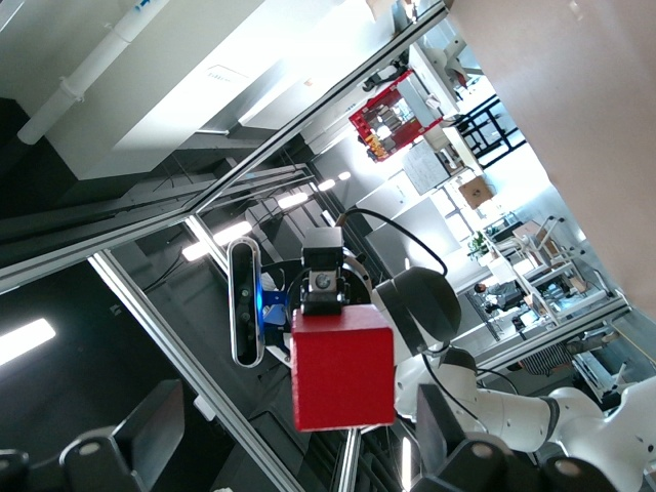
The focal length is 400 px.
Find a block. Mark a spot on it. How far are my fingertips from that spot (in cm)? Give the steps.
Where the fingertips would meet: pixel (304, 392), depth ≈ 16.4 cm
Block: pixel (344, 369), depth ≈ 17.3 cm
Ahead = object depth - fingertip depth = 17.3 - 16.4 = 0.9 cm
Right of the fingertips ≈ 1.7 cm
Down from the fingertips ≈ -0.6 cm
Straight-line distance = √(ahead² + right² + down²) = √(0.9² + 1.7² + (-0.6)²) = 2.0 cm
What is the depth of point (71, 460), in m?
0.100
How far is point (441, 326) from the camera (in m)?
0.474
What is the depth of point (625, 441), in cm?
73.2
